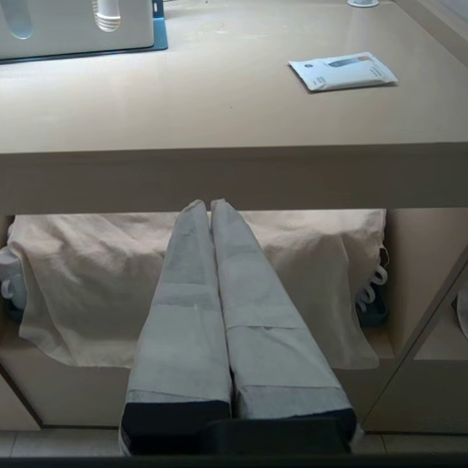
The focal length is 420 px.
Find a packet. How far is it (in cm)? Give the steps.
Location: (355, 70)
Edges: (300, 76), (386, 67)
Apparent span = √((386 - 300)² + (76 - 67)²) = 86 px
Physical span ≈ 12.0 cm
Distance from the camera = focal length × physical span / apparent span = 420 × 12.0 / 86 = 58.6 cm
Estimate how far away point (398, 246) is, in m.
0.78
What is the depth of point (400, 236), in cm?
77.1
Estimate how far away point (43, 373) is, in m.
0.91
